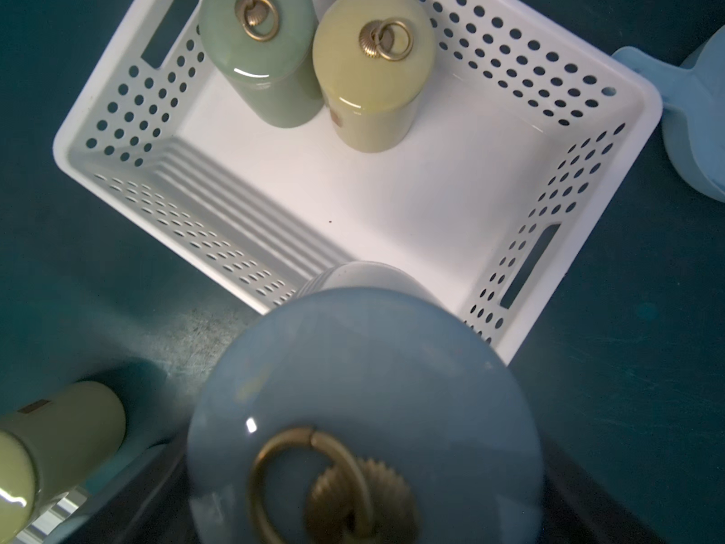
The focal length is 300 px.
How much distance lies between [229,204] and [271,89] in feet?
0.369

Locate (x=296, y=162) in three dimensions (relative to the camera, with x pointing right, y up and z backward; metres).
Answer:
(-0.063, 0.097, -0.281)

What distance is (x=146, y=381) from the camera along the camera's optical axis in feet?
0.954

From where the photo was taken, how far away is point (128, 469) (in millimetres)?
289

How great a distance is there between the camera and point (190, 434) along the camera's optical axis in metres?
0.068

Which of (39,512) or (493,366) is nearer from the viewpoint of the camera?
(493,366)

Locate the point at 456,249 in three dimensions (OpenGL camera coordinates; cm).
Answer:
(8.6, 2.0, -28.6)

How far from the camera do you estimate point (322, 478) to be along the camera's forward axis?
0.066 m

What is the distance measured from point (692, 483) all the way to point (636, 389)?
92 mm

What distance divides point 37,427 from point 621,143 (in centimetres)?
45.7

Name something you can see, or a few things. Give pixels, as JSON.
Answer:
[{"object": "canister", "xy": [363, 401]}, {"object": "light-blue dustpan", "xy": [722, 117]}]

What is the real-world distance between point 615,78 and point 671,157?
0.423 feet

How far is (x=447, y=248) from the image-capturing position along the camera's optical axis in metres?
0.286

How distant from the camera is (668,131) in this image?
0.271 m

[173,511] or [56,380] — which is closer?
[173,511]

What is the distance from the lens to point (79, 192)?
28.3 centimetres

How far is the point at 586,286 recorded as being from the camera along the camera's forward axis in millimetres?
286

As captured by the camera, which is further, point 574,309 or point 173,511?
point 574,309
